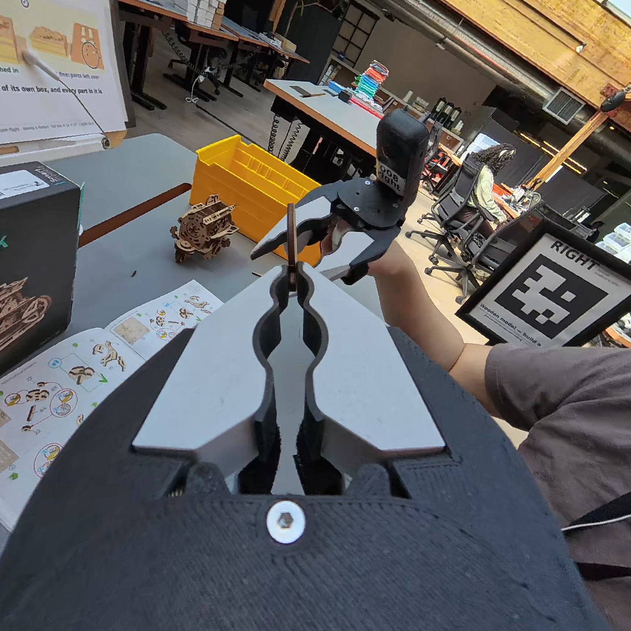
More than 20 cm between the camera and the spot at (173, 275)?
Yes.
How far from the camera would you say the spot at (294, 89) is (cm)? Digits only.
173.5
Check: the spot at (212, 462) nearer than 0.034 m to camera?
No.
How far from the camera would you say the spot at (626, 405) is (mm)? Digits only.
356
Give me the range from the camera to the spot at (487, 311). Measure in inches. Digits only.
34.8
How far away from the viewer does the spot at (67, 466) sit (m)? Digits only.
0.061
